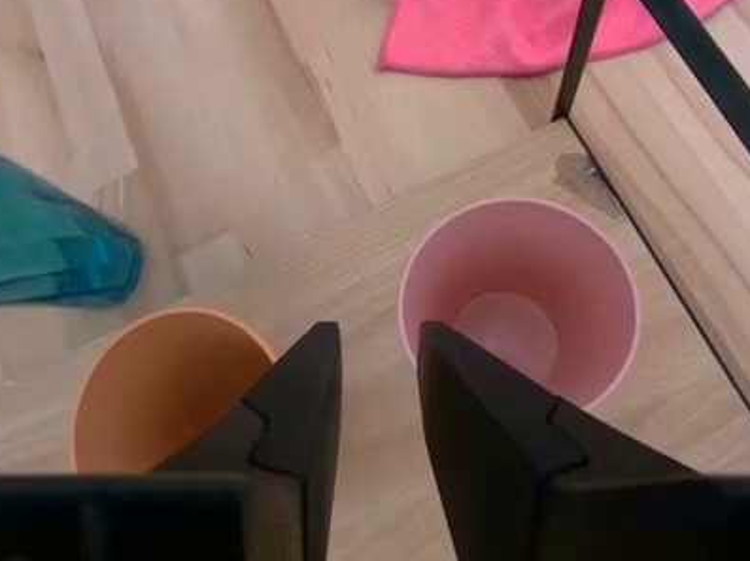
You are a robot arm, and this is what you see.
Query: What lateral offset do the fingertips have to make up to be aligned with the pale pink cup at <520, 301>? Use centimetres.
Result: Relative to the jaws, the side-to-side position of the pale pink cup at <520, 301> is 8.6 cm to the right.
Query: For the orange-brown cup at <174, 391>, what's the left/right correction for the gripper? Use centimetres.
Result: The lateral offset of the orange-brown cup at <174, 391> from the gripper fingertips is 7.9 cm to the left.
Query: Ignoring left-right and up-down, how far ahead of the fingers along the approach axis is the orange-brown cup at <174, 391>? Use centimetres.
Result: In the pointing direction, the distance still to close between the jaws and the orange-brown cup at <174, 391> is 13.1 cm.
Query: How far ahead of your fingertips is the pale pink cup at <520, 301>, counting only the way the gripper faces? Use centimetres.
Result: Looking down the gripper's axis, the fingertips are behind the pale pink cup at <520, 301> by 18.9 cm.
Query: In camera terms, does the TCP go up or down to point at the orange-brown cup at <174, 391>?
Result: In this camera frame, the fingers aim at the orange-brown cup at <174, 391> once they move down.
